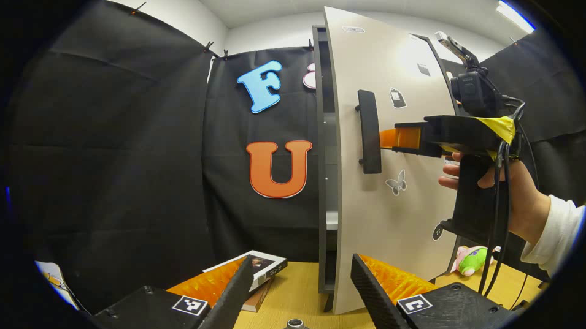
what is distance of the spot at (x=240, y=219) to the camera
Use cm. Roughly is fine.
87 cm
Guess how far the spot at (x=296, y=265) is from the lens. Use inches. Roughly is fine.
30 in
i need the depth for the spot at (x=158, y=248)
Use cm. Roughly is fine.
63 cm
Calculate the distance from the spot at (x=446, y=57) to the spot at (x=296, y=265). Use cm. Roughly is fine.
178 cm
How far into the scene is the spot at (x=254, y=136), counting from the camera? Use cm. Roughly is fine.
92 cm
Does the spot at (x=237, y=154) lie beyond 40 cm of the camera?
yep
